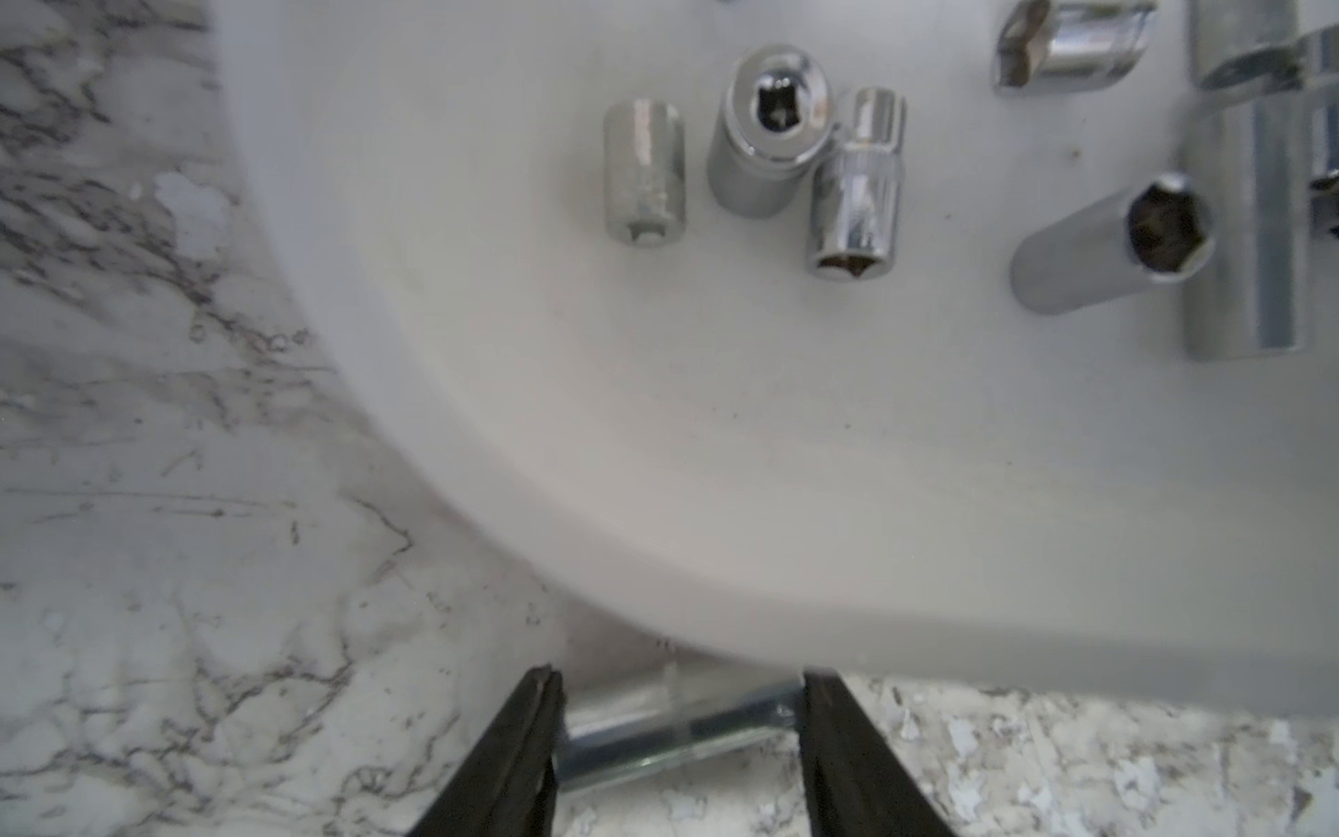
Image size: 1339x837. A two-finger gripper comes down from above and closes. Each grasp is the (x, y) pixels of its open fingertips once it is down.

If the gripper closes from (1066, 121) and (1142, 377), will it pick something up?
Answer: Yes

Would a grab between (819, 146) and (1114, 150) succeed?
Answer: No

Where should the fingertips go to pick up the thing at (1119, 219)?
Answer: [[1045, 163], [1098, 362]]

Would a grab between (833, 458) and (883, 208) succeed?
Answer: No

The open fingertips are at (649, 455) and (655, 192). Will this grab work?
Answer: No

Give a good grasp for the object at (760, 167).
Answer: [[735, 264], [767, 39]]

